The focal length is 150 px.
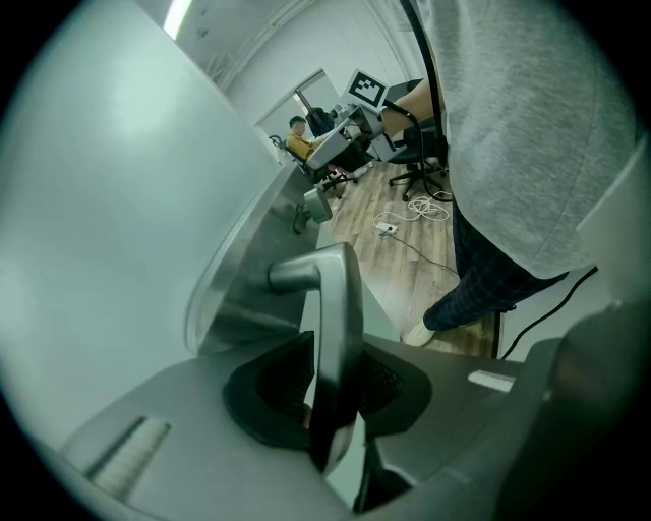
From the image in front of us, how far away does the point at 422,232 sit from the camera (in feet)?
3.571

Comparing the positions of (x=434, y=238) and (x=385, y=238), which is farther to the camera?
(x=385, y=238)

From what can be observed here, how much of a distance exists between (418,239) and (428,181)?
669 millimetres

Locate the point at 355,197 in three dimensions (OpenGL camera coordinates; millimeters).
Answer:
(363, 699, -1774)

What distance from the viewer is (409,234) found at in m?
1.142

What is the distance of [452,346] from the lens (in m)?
0.630

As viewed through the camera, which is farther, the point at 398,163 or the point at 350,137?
the point at 398,163

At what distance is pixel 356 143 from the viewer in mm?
250

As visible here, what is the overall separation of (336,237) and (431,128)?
132.5cm

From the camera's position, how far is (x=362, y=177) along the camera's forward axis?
1961 mm

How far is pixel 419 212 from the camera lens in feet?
3.909

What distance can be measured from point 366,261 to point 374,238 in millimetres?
231

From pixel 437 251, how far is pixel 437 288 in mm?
277

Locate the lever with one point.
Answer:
(330, 296)

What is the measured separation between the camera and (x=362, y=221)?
1.495 m

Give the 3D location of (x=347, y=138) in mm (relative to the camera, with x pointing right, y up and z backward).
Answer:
(38, 205, -229)

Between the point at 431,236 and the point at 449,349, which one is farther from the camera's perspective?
the point at 431,236

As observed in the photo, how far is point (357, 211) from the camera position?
162.5cm

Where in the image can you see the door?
[101, 204]
